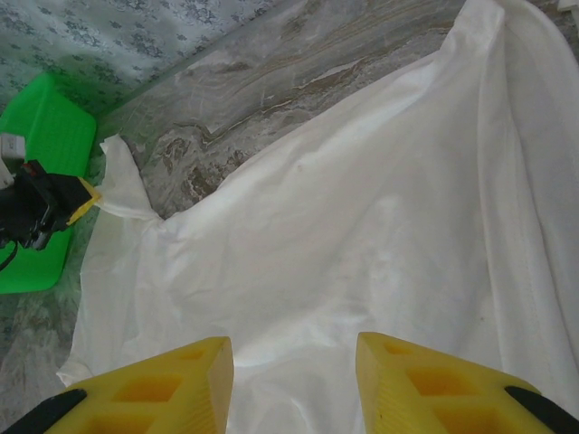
How far must the arm move sideways so the gripper is aligned with the white t-shirt seen at (x=362, y=235)?
Seen from the wrist camera, the white t-shirt seen at (x=362, y=235) is offset from the fingertips by 5.2 centimeters right.
how far ahead of the gripper tips is the white t-shirt seen at (x=362, y=235) along its axis
The fingertips would draw even with the white t-shirt seen at (x=362, y=235) after a forward move of 15.9 centimeters.
